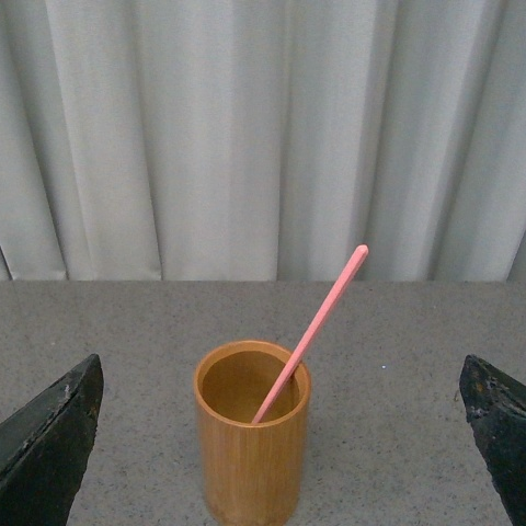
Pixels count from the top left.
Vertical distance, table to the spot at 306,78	268 millimeters
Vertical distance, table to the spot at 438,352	0 millimeters
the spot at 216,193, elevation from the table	134 millimeters
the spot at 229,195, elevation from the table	134 millimeters
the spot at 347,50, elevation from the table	300 millimeters
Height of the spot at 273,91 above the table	257 millimeters
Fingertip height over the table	278 millimeters
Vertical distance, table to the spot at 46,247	54 millimeters
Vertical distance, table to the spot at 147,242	61 millimeters
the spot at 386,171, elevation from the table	146 millimeters
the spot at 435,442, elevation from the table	0 millimeters
